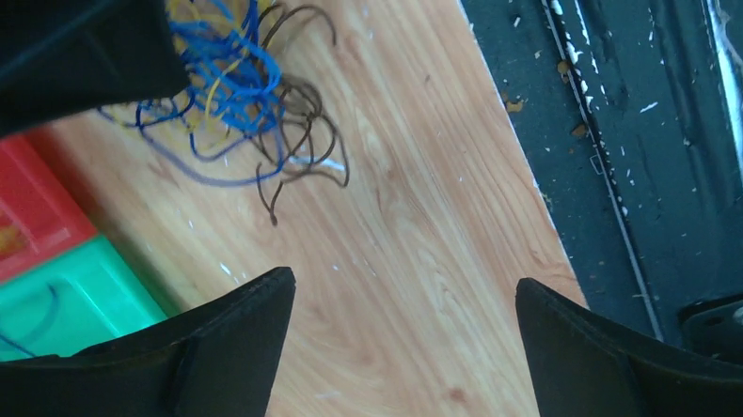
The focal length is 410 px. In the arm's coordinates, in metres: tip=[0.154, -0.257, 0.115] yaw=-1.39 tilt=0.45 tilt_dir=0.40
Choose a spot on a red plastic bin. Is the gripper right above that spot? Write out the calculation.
Red plastic bin: at (45, 225)
Where the gripper would land: (425, 188)
Error right in the image ≈ -0.212 m
Error up in the image ≈ -0.017 m
Image right, in the arm's axes = (cos(yaw), sin(yaw)) = (cos(-1.39), sin(-1.39)) = (0.180, -0.984)
Image up, in the arm's axes = (-sin(yaw), cos(yaw)) = (0.984, 0.180)
Move = error right * image right + error up * image up = -0.212 * (0.180, -0.984) + (-0.017) * (0.984, 0.180) = (-0.055, 0.206) m
Goal = tip + move = (0.154, -0.257) + (-0.055, 0.206) = (0.099, -0.051) m
Distance to move = sqrt((-0.055)^2 + 0.206^2) = 0.213 m
Lined up (within 0.02 m)? 0.213 >= 0.02, so no
